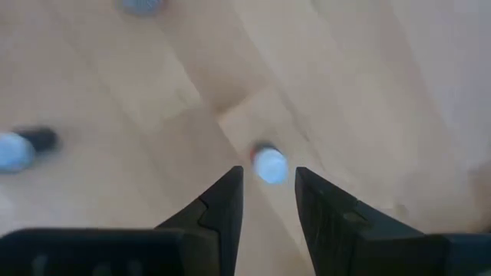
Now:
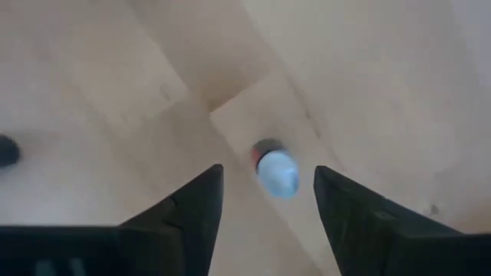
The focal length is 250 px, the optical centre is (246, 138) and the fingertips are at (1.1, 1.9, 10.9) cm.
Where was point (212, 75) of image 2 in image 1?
[220, 85]
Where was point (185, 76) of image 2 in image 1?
[197, 83]
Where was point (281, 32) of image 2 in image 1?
[275, 54]
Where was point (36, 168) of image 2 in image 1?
[68, 155]
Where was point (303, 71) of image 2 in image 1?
[293, 86]
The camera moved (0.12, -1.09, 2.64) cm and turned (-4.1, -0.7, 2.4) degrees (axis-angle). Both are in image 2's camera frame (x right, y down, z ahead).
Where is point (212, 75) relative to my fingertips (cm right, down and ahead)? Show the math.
Match in image 1: (220, 85)
Lens distortion: small
Corrected for the turn = (220, 85) rotated by (4.1, 0.7, -2.4) degrees = (220, 67)
Parallax in x = 220 - 212 = 8 px, too small to triangulate
Depth: about 12.4 cm
Right of the camera = (x - centre x) * depth / focal length = (212 - 246) * 12.4 / 250 = -1.7 cm
Down from the camera = (y - centre y) * depth / focal length = (75 - 138) * 12.4 / 250 = -3.1 cm
Offset = (right, down, depth) - fingertips = (-1.7, -3.1, 12.4) - (1.1, 1.9, 10.9) = (-2.8, -5.0, 1.5) cm
Would closing now pinch that exact spot? no
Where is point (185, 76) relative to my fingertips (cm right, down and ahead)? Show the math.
Match in image 1: (197, 83)
Lens distortion: small
Corrected for the turn = (197, 83) rotated by (4.1, 0.7, -2.4) degrees = (197, 66)
Parallax in x = 197 - 185 = 12 px
Pixels from centre = 197 - 246 = -49 px
Depth = (focal length * move right - pixels from centre * move ahead) / parallax = (250 * 0.12 - (-49) * 2.64) / 12 = (30 - (-129.36)) / 12 = 159.36 / 12 = 13.3 cm
Right of the camera = (x - centre x) * depth / focal length = (185 - 246) * 13.3 / 250 = -3.2 cm
Down from the camera = (y - centre y) * depth / focal length = (76 - 138) * 13.3 / 250 = -3.3 cm
Offset = (right, down, depth) - fingertips = (-3.2, -3.3, 13.3) - (1.1, 1.9, 10.9) = (-4.3, -5.2, 2.4) cm
Would closing now pinch that exact spot? no
